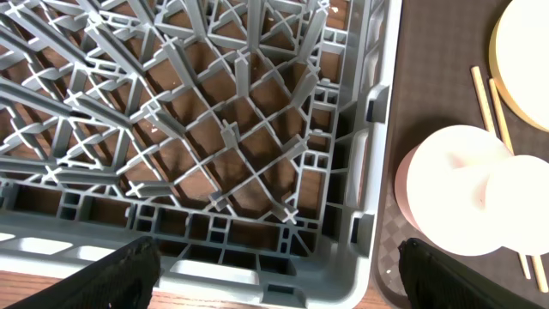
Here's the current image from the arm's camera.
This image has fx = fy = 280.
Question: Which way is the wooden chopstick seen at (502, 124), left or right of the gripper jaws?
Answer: right

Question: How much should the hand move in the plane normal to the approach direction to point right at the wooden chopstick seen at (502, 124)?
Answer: right: 25.6 centimetres, down: 3.4 centimetres

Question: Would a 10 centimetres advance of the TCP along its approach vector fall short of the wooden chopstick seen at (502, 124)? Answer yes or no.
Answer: yes

